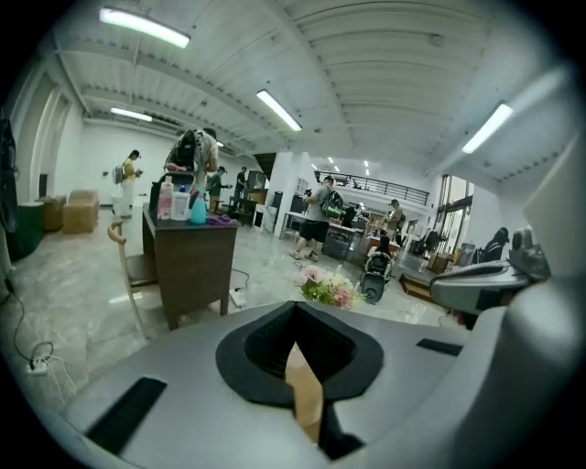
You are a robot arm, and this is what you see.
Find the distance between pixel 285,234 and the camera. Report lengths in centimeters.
I'd estimate 389.2 cm.
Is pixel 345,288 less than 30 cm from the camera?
no
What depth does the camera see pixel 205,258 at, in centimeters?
Approximately 69.5 cm.
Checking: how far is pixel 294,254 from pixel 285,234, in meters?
Around 1.325 m, point to point.
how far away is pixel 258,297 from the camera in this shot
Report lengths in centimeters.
I'd say 127.7 cm.
